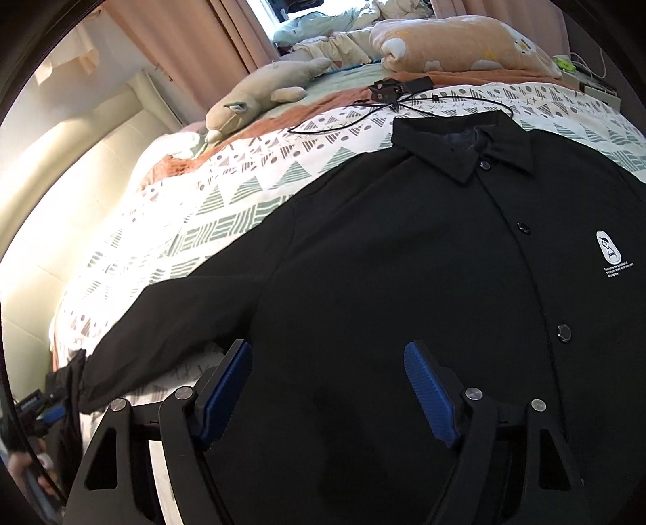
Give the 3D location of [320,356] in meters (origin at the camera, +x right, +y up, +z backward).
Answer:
(-0.005, -0.055, -0.171)

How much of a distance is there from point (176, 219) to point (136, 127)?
984 millimetres

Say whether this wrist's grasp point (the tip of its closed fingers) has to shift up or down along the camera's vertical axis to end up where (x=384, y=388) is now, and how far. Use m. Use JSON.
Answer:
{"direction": "down", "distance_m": 0.033}

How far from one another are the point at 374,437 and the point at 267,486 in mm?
83

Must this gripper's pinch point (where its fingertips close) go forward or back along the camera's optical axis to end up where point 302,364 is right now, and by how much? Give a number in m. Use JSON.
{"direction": "forward", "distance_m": 0.043}

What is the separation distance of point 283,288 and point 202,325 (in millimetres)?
80

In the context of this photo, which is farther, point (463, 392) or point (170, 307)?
point (170, 307)

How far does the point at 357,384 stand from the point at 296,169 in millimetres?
349

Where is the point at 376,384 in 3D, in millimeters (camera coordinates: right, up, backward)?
(32, -68, -149)

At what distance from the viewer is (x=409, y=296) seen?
168 millimetres

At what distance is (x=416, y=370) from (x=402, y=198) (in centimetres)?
17.8

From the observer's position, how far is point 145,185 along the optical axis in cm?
69.0

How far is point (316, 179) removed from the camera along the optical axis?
1.012ft

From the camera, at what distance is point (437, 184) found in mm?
224

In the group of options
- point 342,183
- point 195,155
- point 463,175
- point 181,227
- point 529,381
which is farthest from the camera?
point 195,155

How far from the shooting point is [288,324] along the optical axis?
0.190 metres

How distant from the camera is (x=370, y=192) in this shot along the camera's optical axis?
0.812 feet

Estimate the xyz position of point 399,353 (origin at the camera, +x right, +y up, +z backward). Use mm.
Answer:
(47, -49, -155)

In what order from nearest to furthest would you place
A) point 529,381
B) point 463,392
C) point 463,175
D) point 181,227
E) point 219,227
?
point 463,392 → point 529,381 → point 463,175 → point 219,227 → point 181,227

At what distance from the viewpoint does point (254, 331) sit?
195mm

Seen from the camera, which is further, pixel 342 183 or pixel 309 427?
pixel 342 183

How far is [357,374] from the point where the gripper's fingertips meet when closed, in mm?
43

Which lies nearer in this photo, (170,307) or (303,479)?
(303,479)

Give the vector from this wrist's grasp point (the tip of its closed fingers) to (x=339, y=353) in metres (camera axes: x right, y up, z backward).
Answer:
(0.008, -0.015, -0.039)

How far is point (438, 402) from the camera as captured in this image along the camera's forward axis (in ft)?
0.235

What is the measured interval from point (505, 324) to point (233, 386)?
161 millimetres

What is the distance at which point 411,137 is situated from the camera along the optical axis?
0.910 feet
